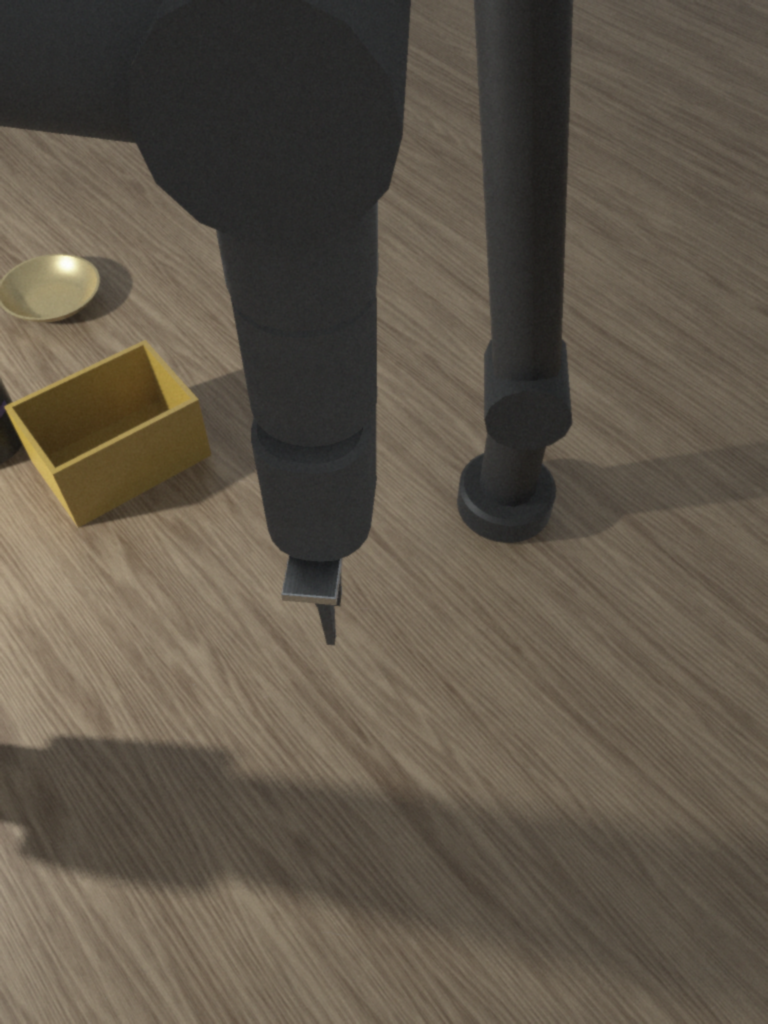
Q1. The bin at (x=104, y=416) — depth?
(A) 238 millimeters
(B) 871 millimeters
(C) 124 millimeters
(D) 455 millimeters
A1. (B)

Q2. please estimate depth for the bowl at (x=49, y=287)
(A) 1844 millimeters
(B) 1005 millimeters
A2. (B)

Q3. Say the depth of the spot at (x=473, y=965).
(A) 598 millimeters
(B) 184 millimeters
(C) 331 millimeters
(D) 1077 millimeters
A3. (A)

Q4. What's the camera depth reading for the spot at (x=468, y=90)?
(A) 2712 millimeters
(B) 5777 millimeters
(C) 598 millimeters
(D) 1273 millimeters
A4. (D)

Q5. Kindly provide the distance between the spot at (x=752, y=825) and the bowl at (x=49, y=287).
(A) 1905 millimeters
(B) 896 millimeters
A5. (B)

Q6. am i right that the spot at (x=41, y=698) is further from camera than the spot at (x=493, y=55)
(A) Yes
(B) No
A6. (A)

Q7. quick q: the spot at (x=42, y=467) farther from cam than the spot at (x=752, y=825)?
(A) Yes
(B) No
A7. (A)

